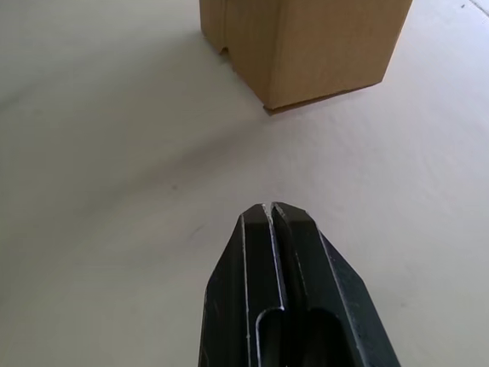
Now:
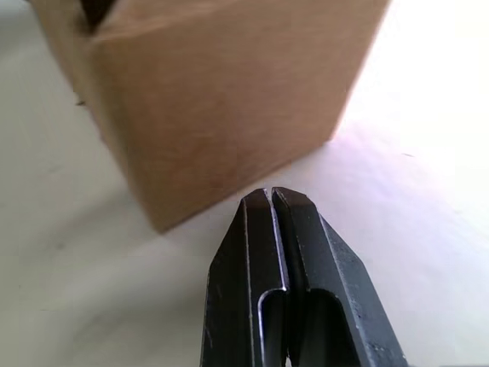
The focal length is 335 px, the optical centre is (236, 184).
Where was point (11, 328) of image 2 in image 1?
[160, 221]
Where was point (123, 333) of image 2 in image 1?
[218, 227]
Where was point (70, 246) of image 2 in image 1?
[184, 182]
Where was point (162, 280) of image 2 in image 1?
[236, 202]
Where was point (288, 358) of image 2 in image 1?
on the gripper
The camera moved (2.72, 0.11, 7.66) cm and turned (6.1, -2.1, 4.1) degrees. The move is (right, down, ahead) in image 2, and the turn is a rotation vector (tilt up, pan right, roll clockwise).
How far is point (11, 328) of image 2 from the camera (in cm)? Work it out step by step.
Same point in image 1: (160, 221)
Lens distortion: small
With the camera's turn undone = (160, 221) rotated by (-6.1, 2.1, -4.1) degrees = (176, 262)
Disparity in x = 176 − 11 = 165 px
Pixels from centre = 176 − 236 = -60 px
Depth = (focal length × move right − pixels from centre × move ahead) ÷ disparity = (335 × 2.72 − (-60) × 7.66) ÷ 165 = (911.2 − (-459.6)) ÷ 165 = 1370.8 ÷ 165 = 8.3 cm
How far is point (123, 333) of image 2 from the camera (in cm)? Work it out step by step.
Same point in image 1: (218, 227)
Lens distortion: small
With the camera's turn undone = (218, 227) rotated by (-6.1, 2.1, -4.1) degrees = (235, 265)
Disparity in x = 235 − 123 = 112 px
Pixels from centre = 235 − 236 = -1 px
Depth = (focal length × move right − pixels from centre × move ahead) ÷ disparity = (335 × 2.72 − (-1) × 7.66) ÷ 112 = (911.2 − (-7.66)) ÷ 112 = 918.86 ÷ 112 = 8.2 cm
